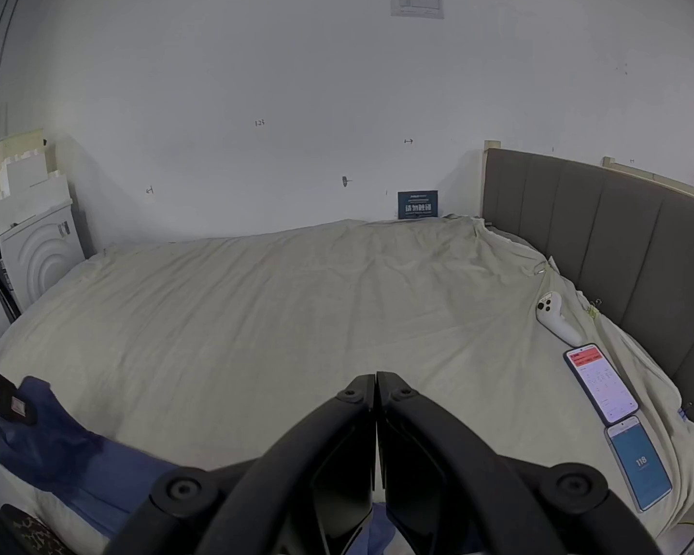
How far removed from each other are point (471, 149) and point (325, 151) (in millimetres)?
625

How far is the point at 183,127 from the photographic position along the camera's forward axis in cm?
97.4

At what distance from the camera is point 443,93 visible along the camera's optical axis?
907mm

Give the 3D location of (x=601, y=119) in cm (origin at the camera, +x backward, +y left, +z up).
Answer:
(-84.5, -133.8, 82.9)

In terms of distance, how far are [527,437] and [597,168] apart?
553 mm

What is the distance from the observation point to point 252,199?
44.64 inches

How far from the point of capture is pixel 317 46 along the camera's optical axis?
828 mm

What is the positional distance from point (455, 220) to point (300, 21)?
3.474 ft

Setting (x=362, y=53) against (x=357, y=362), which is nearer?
(x=357, y=362)

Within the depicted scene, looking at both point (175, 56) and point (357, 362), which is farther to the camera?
point (175, 56)

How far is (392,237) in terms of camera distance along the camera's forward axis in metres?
0.919

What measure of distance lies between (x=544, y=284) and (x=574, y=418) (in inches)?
13.51

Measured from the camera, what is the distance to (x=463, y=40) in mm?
778

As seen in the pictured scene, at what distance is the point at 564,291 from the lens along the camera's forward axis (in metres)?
0.469

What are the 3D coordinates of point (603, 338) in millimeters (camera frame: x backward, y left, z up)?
(-346, -465, -127)

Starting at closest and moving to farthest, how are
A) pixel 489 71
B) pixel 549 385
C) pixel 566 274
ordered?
1. pixel 549 385
2. pixel 566 274
3. pixel 489 71

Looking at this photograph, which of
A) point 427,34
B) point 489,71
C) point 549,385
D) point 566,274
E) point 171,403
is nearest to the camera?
point 549,385

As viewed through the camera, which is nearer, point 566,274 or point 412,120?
point 566,274

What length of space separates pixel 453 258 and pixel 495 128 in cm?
72.8

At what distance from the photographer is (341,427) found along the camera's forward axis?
0.073m

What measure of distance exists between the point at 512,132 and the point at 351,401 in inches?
52.17

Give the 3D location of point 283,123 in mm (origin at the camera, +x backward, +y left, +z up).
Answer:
(-985, 273, 617)

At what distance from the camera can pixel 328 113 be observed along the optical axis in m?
0.966
